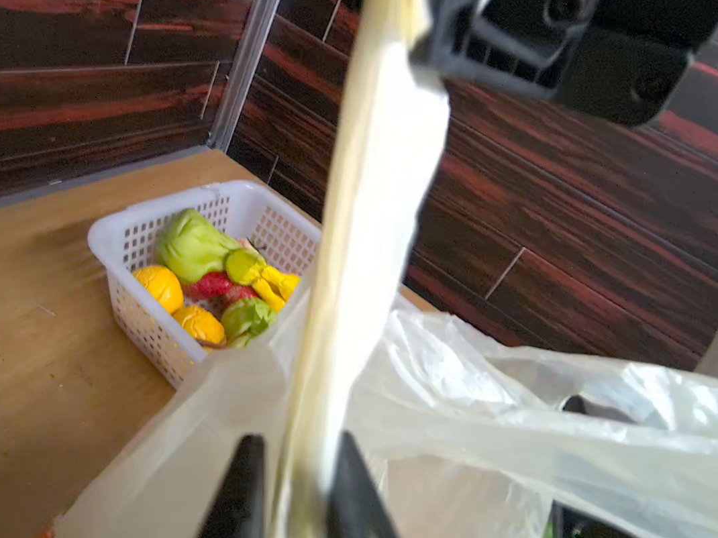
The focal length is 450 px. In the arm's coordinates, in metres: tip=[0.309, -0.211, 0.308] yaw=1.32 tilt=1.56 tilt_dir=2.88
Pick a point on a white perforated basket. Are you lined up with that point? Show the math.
White perforated basket: at (137, 246)
Where the gripper would land if lowered vertically: (289, 464)
Error right in the picture ≈ -0.087 m
Error up in the picture ≈ 0.344 m
Picture right, in the arm's axes = (cos(yaw), sin(yaw)) = (cos(1.32), sin(1.32)) = (0.248, 0.969)
Picture up, in the arm's axes = (-sin(yaw), cos(yaw)) = (-0.969, 0.248)
Move = error right × picture right + error up × picture up = -0.087 × (0.248, 0.969) + 0.344 × (-0.969, 0.248) = (-0.355, 0.001) m
Target = tip + move = (0.309, -0.211) + (-0.355, 0.001) = (-0.046, -0.210) m
Distance to move = √((-0.355)² + 0.001²) = 0.355 m
Lined up (within 0.02 m)? 0.355 ≥ 0.02, so no
